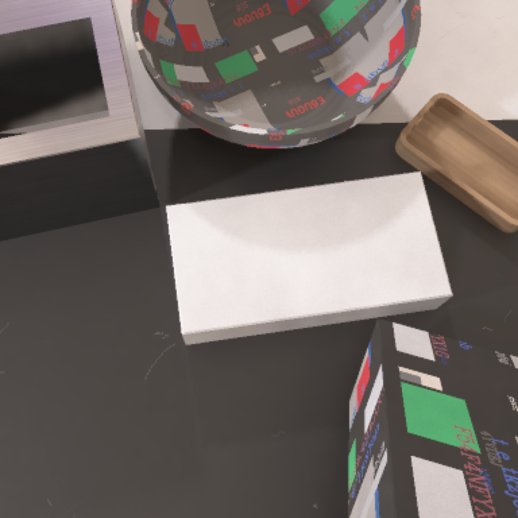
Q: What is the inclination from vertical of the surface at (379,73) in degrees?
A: 35
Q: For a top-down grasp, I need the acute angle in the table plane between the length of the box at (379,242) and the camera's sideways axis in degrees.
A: 9
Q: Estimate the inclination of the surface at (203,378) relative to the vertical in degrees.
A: 90
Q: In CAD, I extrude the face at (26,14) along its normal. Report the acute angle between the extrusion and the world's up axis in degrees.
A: 0
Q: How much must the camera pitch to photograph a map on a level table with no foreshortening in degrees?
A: 18
